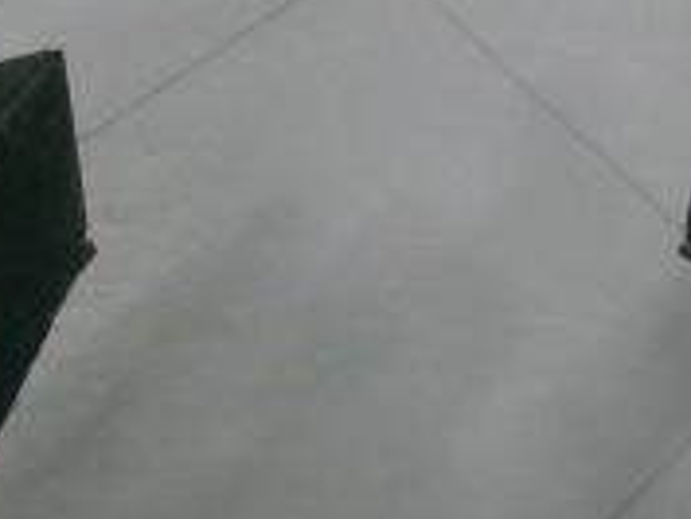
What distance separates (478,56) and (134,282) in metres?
0.067

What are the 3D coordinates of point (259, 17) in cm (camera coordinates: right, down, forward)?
(-1.5, -4.2, 14.3)

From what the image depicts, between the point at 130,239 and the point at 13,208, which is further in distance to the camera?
the point at 130,239

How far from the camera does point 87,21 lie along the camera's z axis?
0.142m

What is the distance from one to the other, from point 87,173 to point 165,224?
0.016 m

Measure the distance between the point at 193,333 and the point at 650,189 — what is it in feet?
0.240

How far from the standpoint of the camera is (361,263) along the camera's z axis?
0.418 feet

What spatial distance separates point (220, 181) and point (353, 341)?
0.108 ft

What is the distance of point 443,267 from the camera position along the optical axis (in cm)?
12.7

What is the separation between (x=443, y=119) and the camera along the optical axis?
13.6cm

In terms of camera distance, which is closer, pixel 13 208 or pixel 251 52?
pixel 13 208

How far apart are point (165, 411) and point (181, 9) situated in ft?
0.225

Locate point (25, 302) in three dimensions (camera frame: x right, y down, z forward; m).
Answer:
(-0.034, 0.004, 0.090)

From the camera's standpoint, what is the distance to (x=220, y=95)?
0.138m

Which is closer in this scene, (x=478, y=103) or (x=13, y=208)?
(x=13, y=208)

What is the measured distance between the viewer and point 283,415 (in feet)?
0.393

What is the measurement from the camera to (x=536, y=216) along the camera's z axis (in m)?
0.130

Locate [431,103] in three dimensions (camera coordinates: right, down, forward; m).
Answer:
(0.014, -0.026, 0.137)

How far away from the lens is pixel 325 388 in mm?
121

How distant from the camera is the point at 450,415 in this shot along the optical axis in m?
0.120
